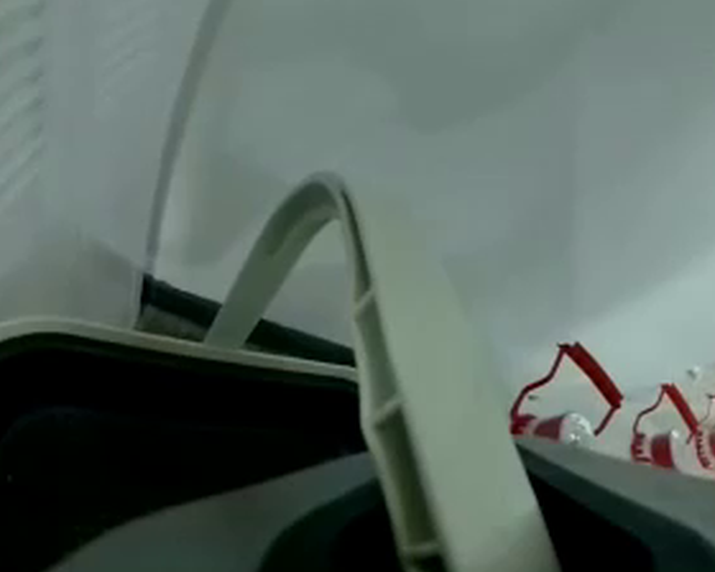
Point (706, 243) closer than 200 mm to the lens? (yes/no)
No
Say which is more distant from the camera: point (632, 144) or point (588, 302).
Looks like point (588, 302).
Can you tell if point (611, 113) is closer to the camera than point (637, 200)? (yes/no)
Yes
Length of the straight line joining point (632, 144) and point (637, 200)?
The distance is about 74 mm.
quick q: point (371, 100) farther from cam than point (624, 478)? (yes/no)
Yes
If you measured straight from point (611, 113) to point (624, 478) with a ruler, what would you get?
Looks like 286 mm.
